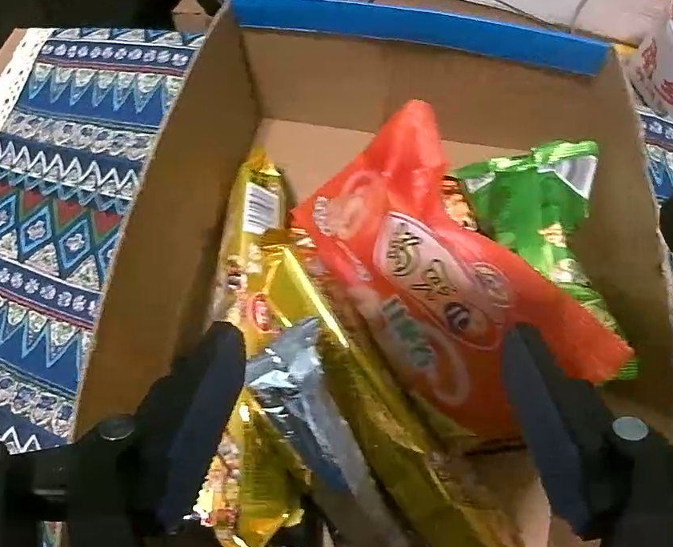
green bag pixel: (x=543, y=215)
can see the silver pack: Yep.
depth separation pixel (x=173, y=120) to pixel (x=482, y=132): 0.101 metres.
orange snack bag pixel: (x=439, y=271)
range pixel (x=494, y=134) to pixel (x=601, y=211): 0.106 metres.
